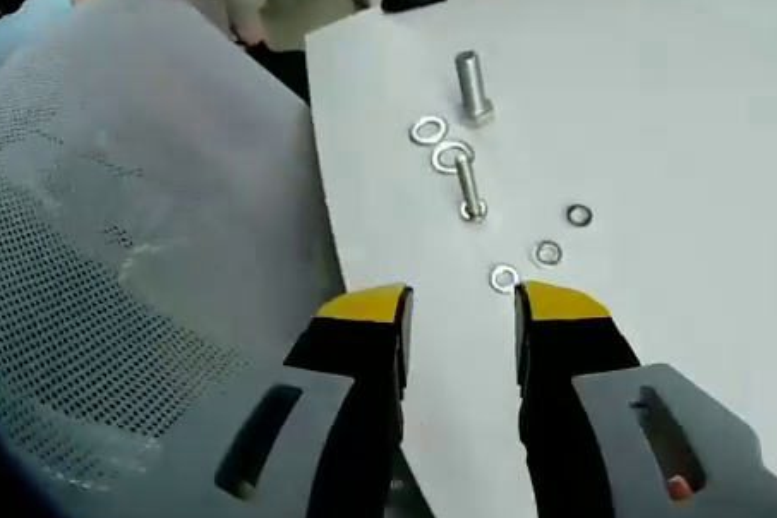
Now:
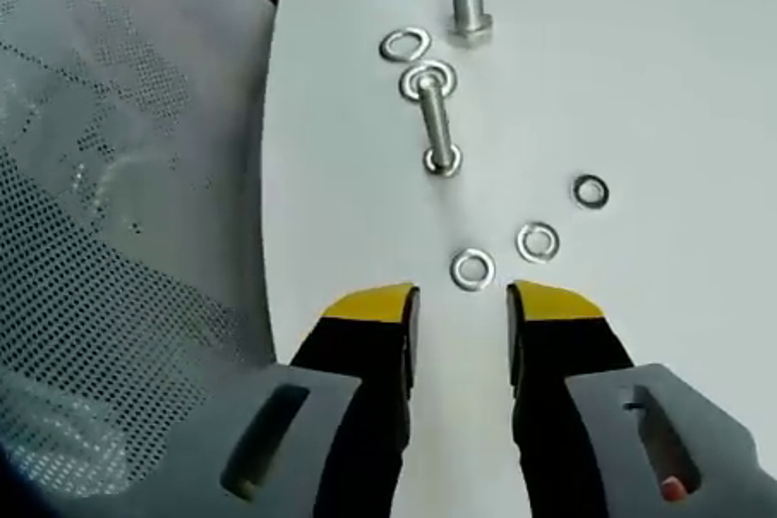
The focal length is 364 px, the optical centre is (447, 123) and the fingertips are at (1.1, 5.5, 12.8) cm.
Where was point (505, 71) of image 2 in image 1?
[509, 140]
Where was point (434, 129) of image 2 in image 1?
[467, 188]
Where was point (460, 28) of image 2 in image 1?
[469, 113]
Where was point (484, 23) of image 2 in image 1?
[487, 107]
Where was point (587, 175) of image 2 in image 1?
[576, 204]
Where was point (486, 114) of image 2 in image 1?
[500, 176]
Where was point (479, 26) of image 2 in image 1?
[483, 110]
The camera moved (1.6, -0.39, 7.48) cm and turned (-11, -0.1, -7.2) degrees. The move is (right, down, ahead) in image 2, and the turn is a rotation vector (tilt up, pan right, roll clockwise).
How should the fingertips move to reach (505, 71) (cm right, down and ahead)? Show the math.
Match in image 1: (509, 140)
Lens distortion: small
With the camera's turn undone = (509, 140) rotated by (11, 0.1, 7.2) degrees = (512, 78)
Shift in x = 512 - 505 = 7 px, too small to triangulate
Depth by eye ≈ 22.1 cm
Right of the camera = (x - centre x) × depth / focal length = (505 - 447) × 22.1 / 364 = 3.5 cm
Down from the camera = (y - centre y) × depth / focal length = (71 - 123) × 22.1 / 364 = -3.2 cm
From the fingertips = (right, down, depth) - fingertips = (3.5, -3.2, 22.1) - (1.1, 5.5, 12.8) = (2.4, -8.7, 9.3) cm
Between the fingers? no
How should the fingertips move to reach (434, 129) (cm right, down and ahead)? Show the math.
Match in image 1: (467, 188)
Lens distortion: small
With the camera's turn undone = (467, 188) rotated by (11, 0.1, 7.2) degrees = (463, 120)
Shift in x = 463 - 434 = 29 px
Pixels from centre = 463 - 447 = 16 px
Depth = (focal length × move right - pixels from centre × move ahead) / shift = (364 × 1.6 - 16 × 7.48) / 29 = (582.4 - 119.68) / 29 = 462.72 / 29 = 16.0 cm
Right of the camera = (x - centre x) × depth / focal length = (434 - 447) × 16.0 / 364 = -0.6 cm
Down from the camera = (y - centre y) × depth / focal length = (129 - 123) × 16.0 / 364 = 0.3 cm
From the fingertips = (right, down, depth) - fingertips = (-0.6, 0.3, 16.0) - (1.1, 5.5, 12.8) = (-1.7, -5.2, 3.2) cm
Between the fingers? no
